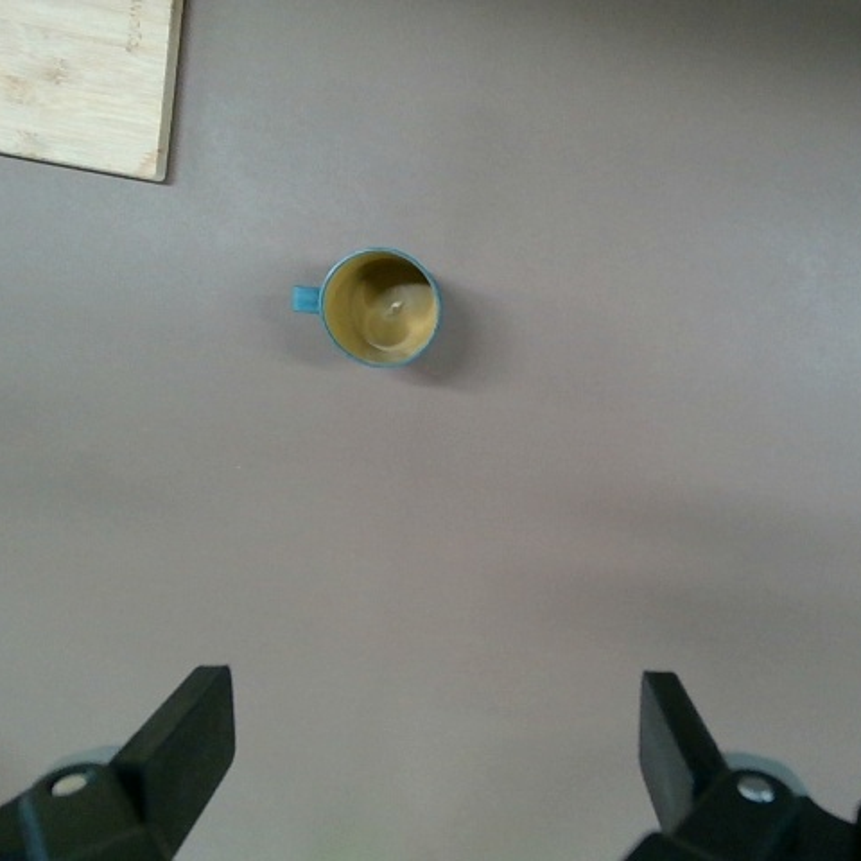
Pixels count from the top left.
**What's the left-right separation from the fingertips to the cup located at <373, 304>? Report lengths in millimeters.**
From here, 79 millimeters to the left.

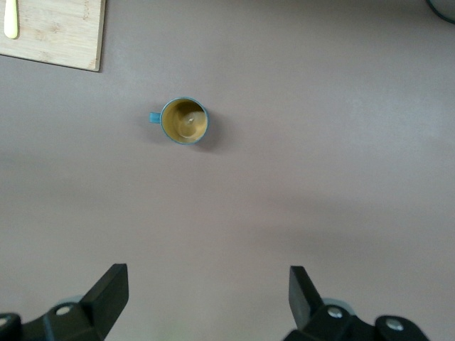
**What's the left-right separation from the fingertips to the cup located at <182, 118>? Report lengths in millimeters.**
From here, 81 millimeters to the left.

